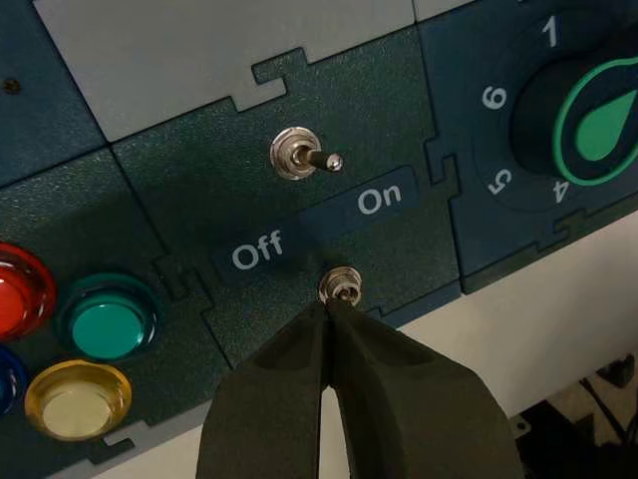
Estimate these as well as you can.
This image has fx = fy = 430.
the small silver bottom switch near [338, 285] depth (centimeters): 16
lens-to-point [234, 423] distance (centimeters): 7
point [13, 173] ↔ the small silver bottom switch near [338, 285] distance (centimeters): 11
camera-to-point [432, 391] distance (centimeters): 8
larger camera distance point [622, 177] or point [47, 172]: point [622, 177]
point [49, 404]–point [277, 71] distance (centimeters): 13
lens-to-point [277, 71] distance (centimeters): 13
